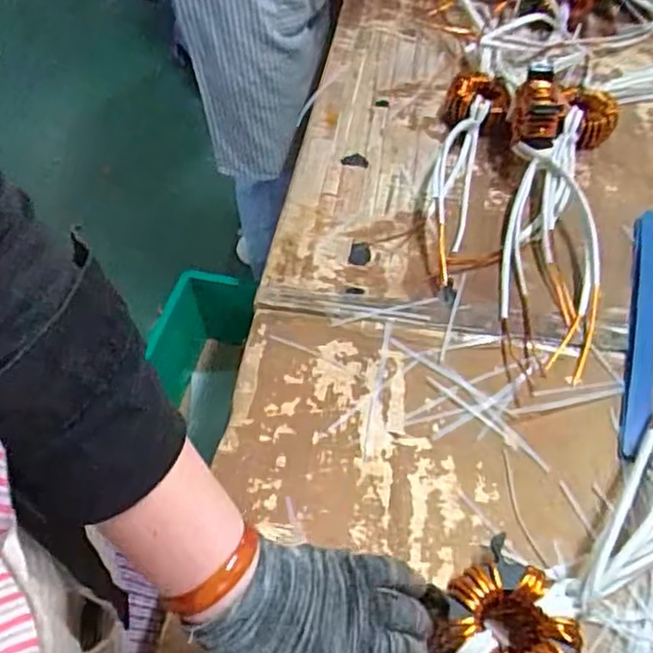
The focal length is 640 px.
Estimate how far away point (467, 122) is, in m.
0.722
